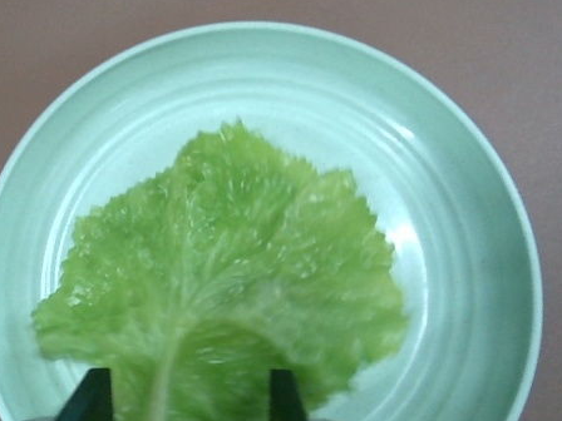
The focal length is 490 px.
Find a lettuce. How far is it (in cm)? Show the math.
Pixel: (238, 266)
Endpoints: (93, 211), (266, 406)
Size in pixels = √((266 − 93)² + (406 − 211)²) = 261 px
Real size ≈ 9.7 cm
Depth = focal length × real size ÷ size in pixels = 490 × 9.7 ÷ 261 = 18.2 cm
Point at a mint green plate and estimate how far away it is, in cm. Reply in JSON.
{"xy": [336, 103], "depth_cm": 20.6}
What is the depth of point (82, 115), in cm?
19.5
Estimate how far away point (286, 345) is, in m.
0.16
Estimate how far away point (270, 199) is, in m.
0.18
